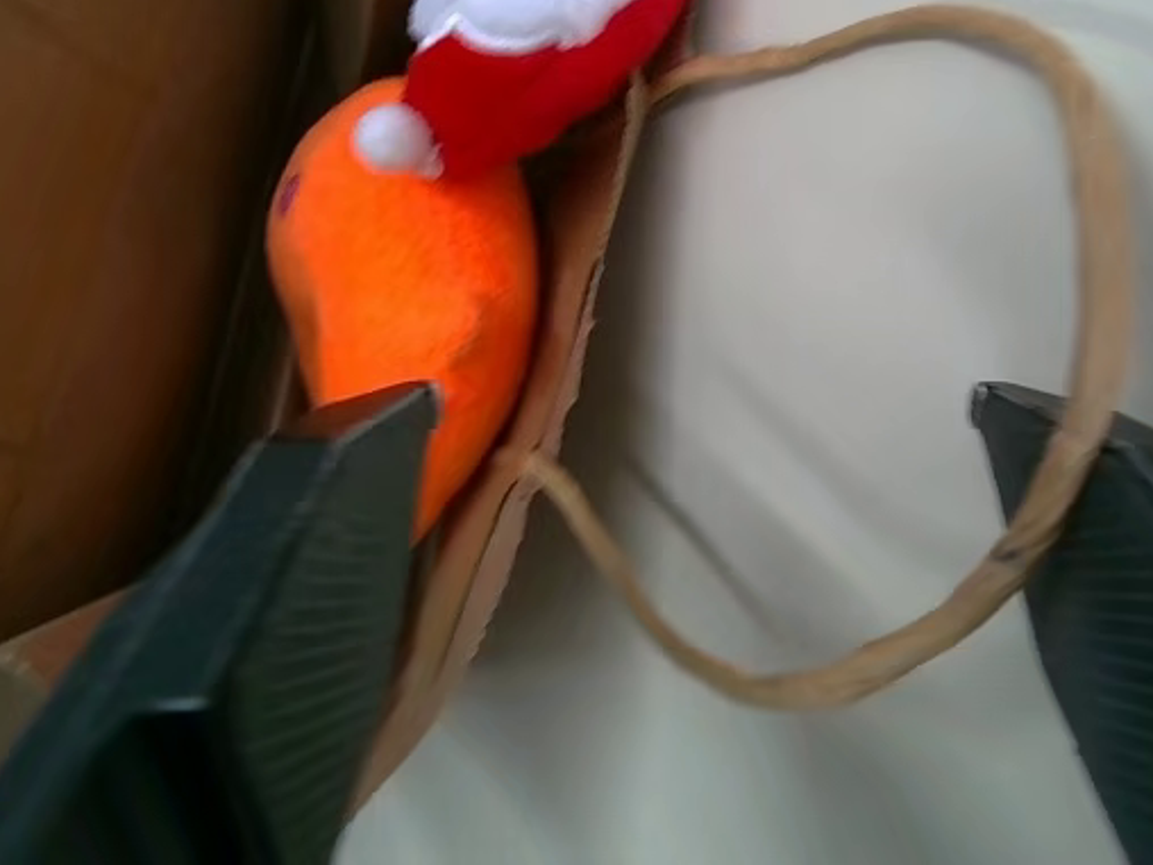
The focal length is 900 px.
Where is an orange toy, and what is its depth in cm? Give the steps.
Pixel: (402, 273)
Opposite edges: (304, 376), (529, 207)
Size in pixels = sqrt((529 - 304)^2 + (376 - 207)^2) = 281 px
True size ≈ 4.9 cm
Depth = focal length * true size / size in pixels = 900 * 4.9 / 281 = 15.7 cm
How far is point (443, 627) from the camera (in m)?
0.139
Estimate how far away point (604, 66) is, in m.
0.151
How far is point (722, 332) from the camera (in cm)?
15.6
